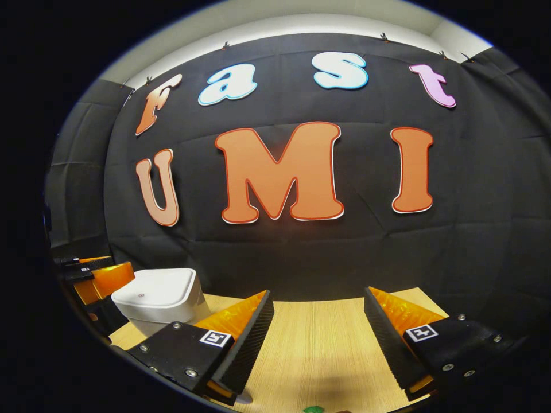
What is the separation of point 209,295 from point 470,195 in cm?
115.1

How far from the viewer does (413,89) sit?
1.341ft

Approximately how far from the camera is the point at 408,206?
49.8 centimetres

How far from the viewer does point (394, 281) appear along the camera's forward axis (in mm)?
566

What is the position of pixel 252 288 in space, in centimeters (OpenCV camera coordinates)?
(-10.0, 34.7, 64.2)

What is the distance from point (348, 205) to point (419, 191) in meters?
0.26

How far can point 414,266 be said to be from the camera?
0.54 metres

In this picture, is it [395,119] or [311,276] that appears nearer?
[395,119]

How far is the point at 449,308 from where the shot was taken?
1.631 feet

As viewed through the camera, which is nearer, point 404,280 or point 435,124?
point 435,124

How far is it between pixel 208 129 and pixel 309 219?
49.1cm

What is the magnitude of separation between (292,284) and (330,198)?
1.238 feet

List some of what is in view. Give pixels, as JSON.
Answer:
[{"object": "bin", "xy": [159, 298]}]

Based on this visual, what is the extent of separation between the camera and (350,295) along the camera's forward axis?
0.61m

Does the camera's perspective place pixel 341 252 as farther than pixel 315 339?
Yes

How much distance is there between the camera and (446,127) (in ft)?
1.33

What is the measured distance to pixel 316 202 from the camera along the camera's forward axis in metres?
0.55

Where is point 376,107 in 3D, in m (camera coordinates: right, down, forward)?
(0.303, -0.370, 0.459)
